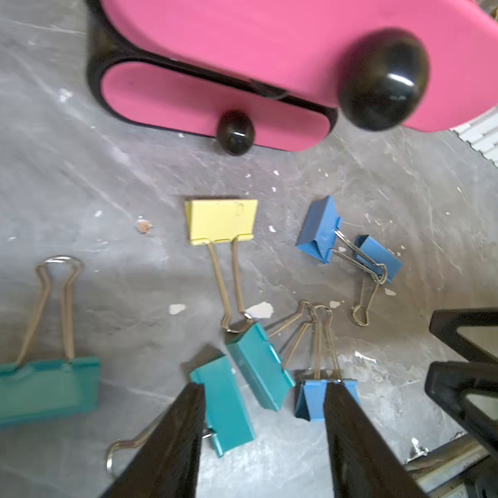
The remaining forward travel before the fingers are even with the pale yellow binder clip @ column 221, row 220 is 132 millimetres.
The remaining forward travel before the fingers are even with the teal binder clip @ column 229, row 424 is 46 millimetres.
To center the pale yellow binder clip @ column 221, row 220 on the tool axis, the gripper moves 29 millimetres left and 7 millimetres up.
In the wrist camera image, pointing straight at the teal binder clip @ column 229, row 424 requires the gripper to move down.
